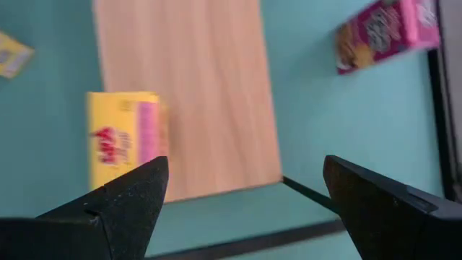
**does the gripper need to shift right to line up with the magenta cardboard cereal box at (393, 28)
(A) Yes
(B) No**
(A) Yes

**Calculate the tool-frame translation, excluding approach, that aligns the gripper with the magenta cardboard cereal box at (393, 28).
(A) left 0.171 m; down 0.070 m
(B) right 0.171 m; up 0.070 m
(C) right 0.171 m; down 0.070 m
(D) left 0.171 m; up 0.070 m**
(B) right 0.171 m; up 0.070 m

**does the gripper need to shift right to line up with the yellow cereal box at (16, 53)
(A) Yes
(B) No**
(B) No

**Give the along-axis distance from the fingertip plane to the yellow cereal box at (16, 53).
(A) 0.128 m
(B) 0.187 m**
(B) 0.187 m

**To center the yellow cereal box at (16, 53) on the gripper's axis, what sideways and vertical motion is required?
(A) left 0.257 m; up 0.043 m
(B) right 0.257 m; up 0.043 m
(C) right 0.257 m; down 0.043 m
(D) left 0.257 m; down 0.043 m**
(A) left 0.257 m; up 0.043 m

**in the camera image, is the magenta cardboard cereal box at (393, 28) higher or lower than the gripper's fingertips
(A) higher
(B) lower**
(A) higher

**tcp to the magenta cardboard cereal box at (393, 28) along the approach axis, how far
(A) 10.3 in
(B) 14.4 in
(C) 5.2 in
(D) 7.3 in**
(D) 7.3 in

